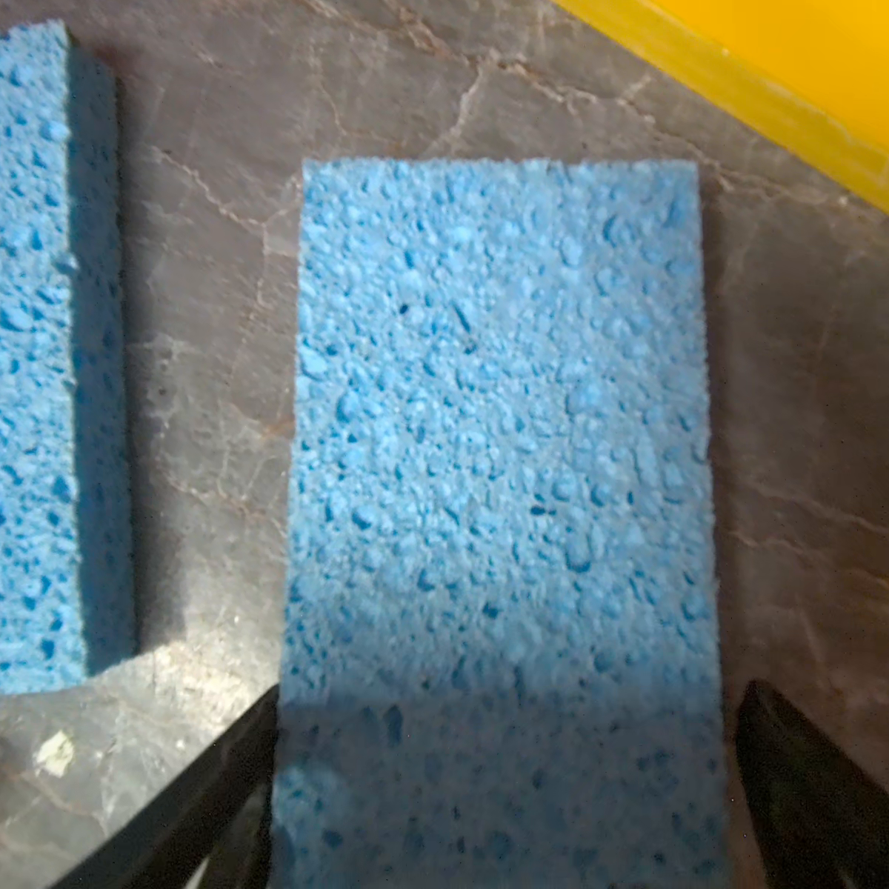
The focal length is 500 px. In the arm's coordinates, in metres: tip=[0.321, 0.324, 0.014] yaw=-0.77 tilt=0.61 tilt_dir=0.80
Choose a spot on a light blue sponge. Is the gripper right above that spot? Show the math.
Light blue sponge: pixel (503, 711)
Where the gripper would land: (506, 717)
Error right in the picture: about 0.000 m
Error up in the picture: about 0.006 m
Picture right, in the arm's axes = (cos(yaw), sin(yaw)) = (cos(-0.77), sin(-0.77)) = (0.718, -0.696)
Picture up, in the arm's axes = (-sin(yaw), cos(yaw)) = (0.696, 0.718)
Move = error right * picture right + error up * picture up = 0.000 * (0.718, -0.696) + 0.006 * (0.696, 0.718) = (0.004, 0.004) m
Goal = tip + move = (0.321, 0.324) + (0.004, 0.004) = (0.325, 0.328) m
Distance to move = sqrt(0.004^2 + 0.004^2) = 0.006 m
Lined up (within 0.02 m)? 0.006 < 0.02, so yes
